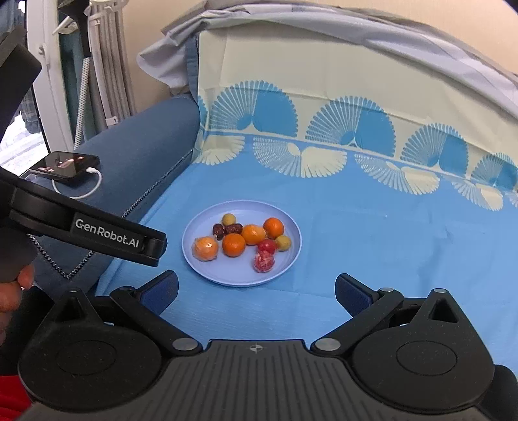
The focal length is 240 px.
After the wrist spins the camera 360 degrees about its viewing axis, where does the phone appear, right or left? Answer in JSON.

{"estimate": "left"}

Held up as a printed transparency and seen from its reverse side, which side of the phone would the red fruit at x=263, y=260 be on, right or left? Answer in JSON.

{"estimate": "left"}

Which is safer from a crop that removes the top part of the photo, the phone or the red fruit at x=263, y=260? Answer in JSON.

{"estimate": "the red fruit"}

